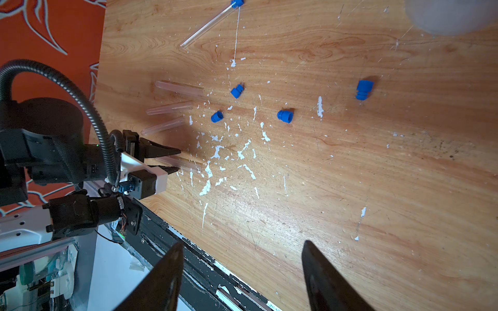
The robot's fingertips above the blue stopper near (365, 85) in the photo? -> No
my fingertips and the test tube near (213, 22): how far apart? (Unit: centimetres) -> Roughly 39.3 centimetres
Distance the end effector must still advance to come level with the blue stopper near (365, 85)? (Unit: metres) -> Roughly 0.162 metres
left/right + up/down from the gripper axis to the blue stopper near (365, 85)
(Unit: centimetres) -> Right: 14.7 centimetres, up: 6.0 centimetres
